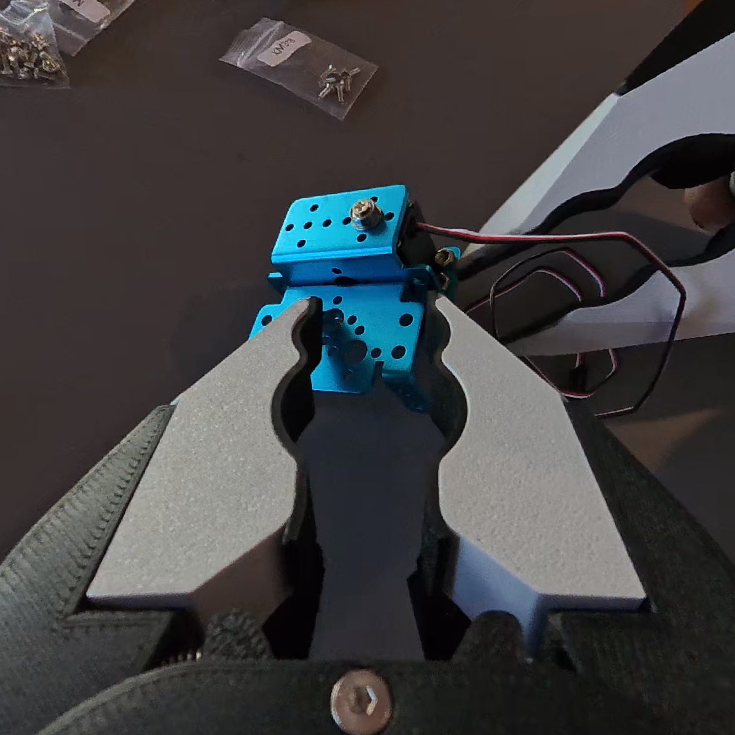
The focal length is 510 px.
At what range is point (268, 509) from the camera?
0.08 metres

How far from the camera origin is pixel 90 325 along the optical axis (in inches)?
7.04

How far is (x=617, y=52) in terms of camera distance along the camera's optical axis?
10.71 inches

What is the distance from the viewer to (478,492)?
77 millimetres

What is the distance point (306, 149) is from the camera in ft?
0.72

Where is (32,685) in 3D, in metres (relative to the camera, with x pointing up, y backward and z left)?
(-0.034, -0.058, 0.036)

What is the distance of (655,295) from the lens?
13.5 centimetres

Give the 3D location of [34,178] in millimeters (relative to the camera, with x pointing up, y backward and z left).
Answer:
(74, -196, 128)

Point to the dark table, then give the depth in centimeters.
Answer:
(33, 200), 19.3 centimeters

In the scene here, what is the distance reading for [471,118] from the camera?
239 millimetres

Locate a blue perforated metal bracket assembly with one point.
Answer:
(342, 240)

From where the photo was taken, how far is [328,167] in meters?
0.22
